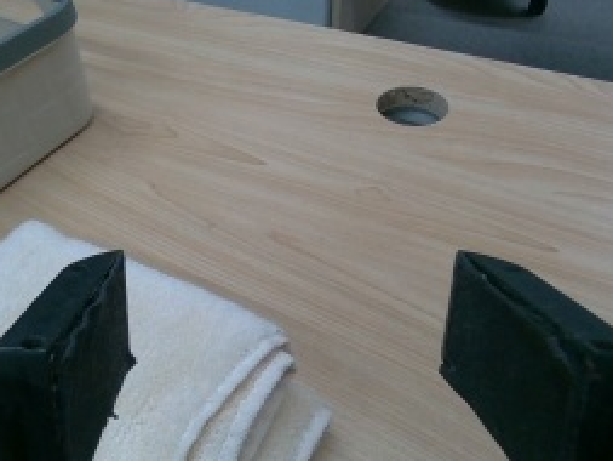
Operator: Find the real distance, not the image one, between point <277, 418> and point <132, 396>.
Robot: 5.5 centimetres
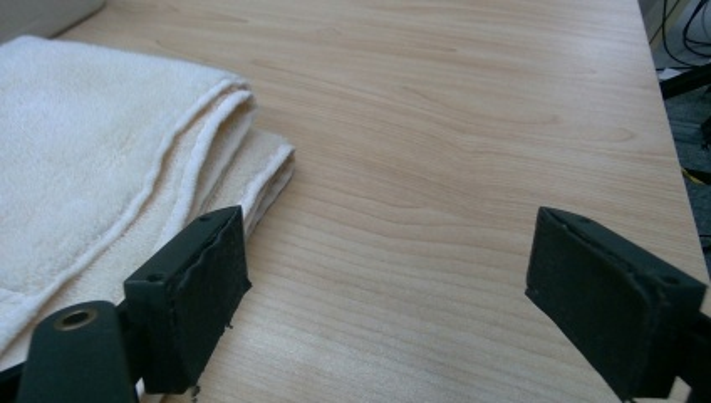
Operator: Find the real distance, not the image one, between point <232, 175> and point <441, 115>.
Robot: 13.3 centimetres
